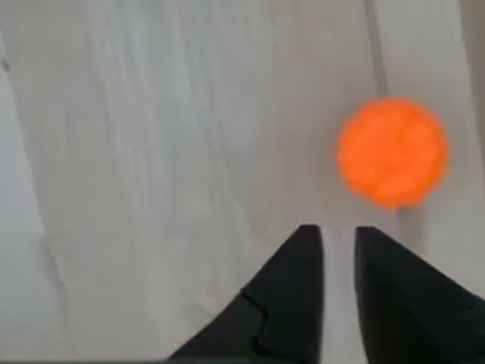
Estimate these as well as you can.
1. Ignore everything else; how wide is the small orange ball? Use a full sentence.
The true width of the small orange ball is 5.0 cm.
